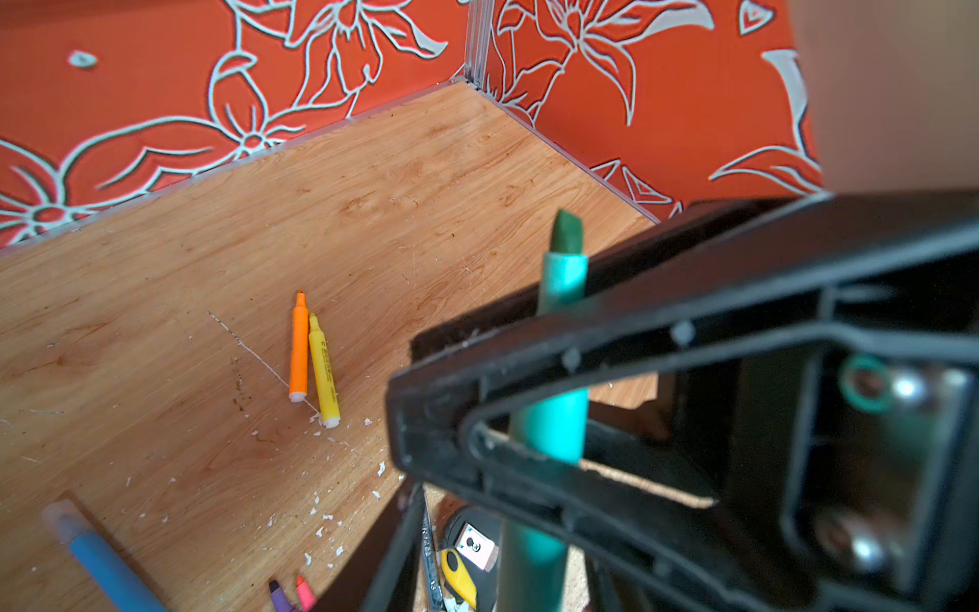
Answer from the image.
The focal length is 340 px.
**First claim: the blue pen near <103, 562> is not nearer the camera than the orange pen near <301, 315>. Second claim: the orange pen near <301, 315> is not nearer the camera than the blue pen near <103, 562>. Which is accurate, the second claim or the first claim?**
the second claim

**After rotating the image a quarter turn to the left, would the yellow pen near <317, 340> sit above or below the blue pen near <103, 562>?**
above

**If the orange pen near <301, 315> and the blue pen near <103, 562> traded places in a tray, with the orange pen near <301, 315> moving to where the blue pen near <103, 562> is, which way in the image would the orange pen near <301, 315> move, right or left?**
left

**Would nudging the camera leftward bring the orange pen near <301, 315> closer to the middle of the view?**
yes

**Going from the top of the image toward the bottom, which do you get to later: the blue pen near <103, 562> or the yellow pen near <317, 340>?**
the blue pen

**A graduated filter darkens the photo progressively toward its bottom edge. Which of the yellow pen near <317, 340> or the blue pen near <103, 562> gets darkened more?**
the blue pen

